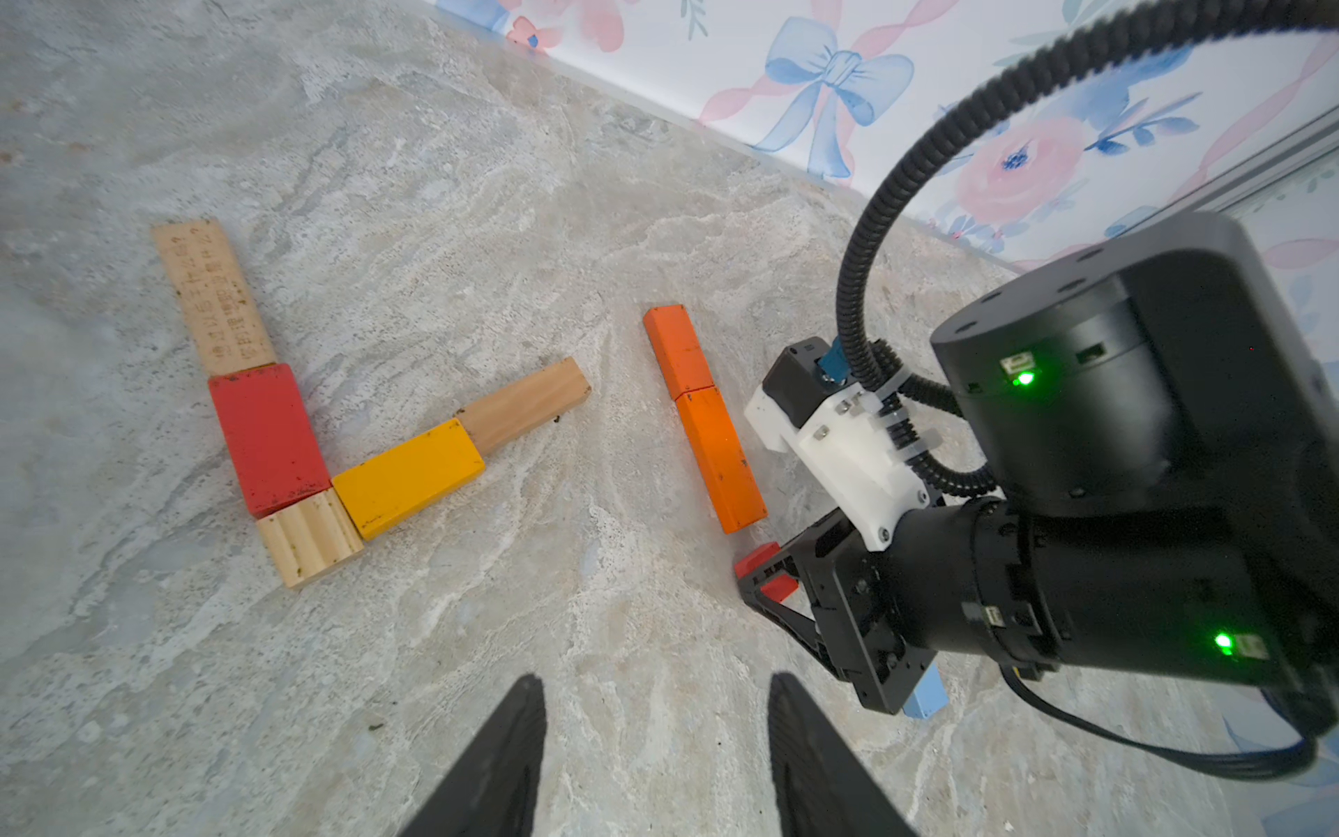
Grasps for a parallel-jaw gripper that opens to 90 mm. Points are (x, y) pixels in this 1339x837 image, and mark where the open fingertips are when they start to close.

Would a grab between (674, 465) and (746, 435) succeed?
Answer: Yes

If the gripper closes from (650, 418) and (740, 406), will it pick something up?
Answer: Yes

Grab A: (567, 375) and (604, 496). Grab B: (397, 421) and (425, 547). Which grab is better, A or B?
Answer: B

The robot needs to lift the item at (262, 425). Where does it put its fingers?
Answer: [[162, 465], [364, 400]]

